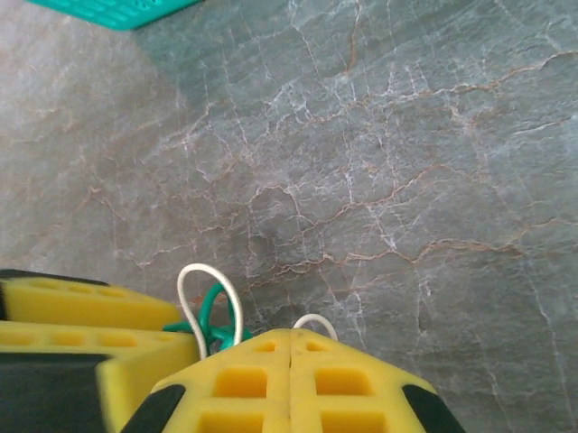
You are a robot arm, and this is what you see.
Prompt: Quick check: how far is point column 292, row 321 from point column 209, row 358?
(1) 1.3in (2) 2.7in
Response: 2

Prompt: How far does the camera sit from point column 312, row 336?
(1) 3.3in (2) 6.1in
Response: 1

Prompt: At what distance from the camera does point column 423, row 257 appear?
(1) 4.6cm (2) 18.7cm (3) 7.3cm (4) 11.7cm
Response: 4

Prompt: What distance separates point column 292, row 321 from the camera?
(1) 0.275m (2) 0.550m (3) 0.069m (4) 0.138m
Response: 4

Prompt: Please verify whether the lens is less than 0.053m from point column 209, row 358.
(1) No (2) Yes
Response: 1

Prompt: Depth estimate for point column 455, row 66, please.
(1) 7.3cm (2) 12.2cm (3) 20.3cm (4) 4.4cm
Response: 2

